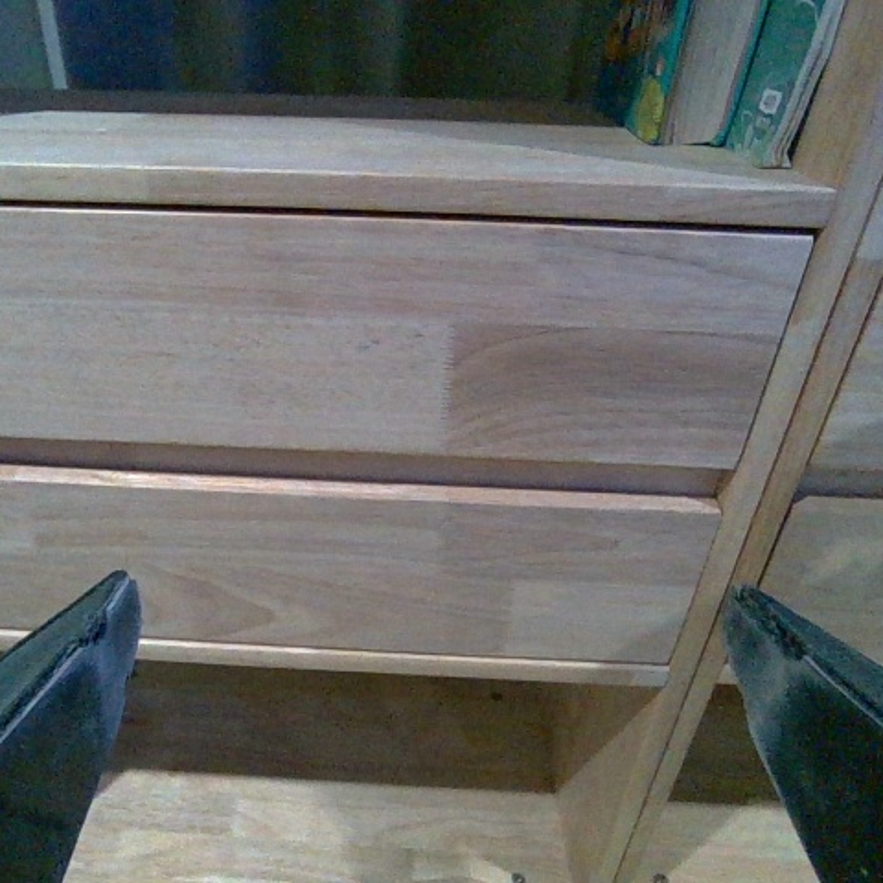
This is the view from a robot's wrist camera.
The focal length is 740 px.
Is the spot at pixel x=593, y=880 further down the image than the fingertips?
Yes.

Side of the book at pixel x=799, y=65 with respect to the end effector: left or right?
For the book at pixel x=799, y=65, it's right.

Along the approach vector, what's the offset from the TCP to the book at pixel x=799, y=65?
Something like 31.7 centimeters.

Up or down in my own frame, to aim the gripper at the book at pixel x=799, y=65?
The gripper should go up.

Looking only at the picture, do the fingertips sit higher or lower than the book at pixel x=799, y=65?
The fingertips are lower in the picture.

